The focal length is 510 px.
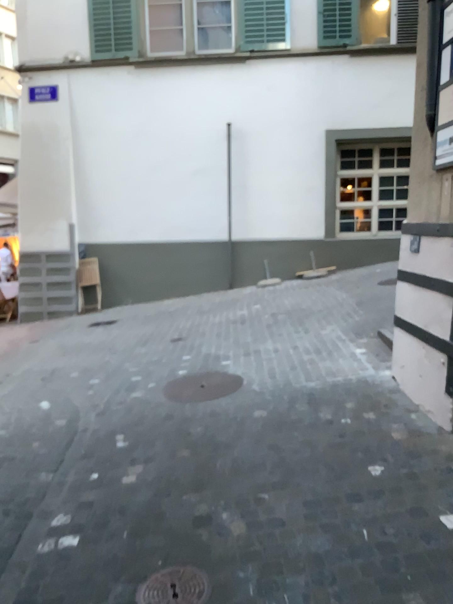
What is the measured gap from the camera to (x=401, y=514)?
2334 millimetres

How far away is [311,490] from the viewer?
8.52 ft

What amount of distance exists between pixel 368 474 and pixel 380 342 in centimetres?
246

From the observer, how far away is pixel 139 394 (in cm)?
439

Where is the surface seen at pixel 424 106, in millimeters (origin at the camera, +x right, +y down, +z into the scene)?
(1289, -1225, 3293)

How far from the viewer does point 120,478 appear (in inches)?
115

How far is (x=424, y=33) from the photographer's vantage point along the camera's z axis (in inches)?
125

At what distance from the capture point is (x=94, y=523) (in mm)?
2498

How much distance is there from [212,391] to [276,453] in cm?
127

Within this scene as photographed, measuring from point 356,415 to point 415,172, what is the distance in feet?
5.53

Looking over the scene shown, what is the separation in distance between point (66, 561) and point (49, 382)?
2.79 meters

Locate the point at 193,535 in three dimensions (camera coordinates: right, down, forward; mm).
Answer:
(-147, 1104, 2338)

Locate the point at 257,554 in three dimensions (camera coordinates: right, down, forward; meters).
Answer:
(0.13, 1.10, 2.17)

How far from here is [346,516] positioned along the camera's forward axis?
2357mm

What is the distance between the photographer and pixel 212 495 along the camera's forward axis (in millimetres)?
2646

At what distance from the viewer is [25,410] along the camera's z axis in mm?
4062

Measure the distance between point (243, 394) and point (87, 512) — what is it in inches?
67.8

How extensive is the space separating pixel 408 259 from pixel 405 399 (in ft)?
3.21
